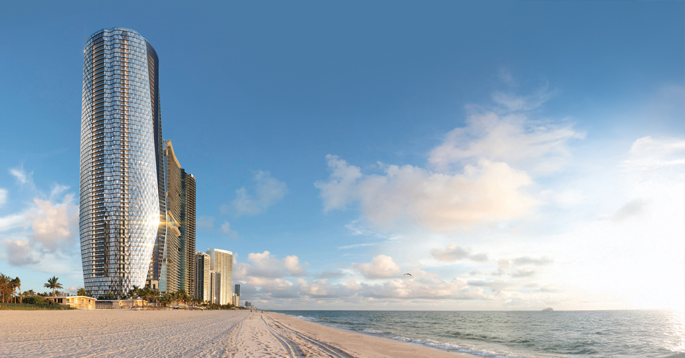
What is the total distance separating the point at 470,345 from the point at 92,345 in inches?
1189

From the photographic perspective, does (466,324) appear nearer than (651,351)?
No

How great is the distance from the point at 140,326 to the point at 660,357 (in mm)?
46326

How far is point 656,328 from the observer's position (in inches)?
2186

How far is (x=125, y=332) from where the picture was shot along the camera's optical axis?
1257 inches

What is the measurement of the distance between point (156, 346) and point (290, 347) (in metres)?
8.17

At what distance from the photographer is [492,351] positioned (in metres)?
30.4

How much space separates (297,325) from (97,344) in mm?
39556

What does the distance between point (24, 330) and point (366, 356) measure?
92.6 ft

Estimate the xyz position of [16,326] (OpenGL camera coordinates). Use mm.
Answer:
(-30121, -13648, -34781)

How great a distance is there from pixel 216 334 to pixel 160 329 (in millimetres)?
8979

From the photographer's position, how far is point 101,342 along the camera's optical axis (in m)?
23.9

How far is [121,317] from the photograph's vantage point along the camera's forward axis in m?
61.1

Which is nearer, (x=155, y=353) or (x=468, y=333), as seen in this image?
(x=155, y=353)

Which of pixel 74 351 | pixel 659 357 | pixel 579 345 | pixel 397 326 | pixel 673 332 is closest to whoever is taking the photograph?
pixel 74 351

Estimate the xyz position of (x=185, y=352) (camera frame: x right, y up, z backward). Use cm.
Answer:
(-866, -955, -2072)

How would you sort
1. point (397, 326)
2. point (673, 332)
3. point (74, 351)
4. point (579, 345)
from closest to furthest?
point (74, 351) → point (579, 345) → point (673, 332) → point (397, 326)

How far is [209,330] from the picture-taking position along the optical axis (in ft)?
125

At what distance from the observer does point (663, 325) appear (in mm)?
61812

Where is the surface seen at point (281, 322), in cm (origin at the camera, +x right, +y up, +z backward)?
(-1125, -2632, -6894)

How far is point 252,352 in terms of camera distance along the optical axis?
21.4 m

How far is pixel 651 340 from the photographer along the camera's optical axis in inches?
1527

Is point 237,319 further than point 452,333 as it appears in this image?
Yes
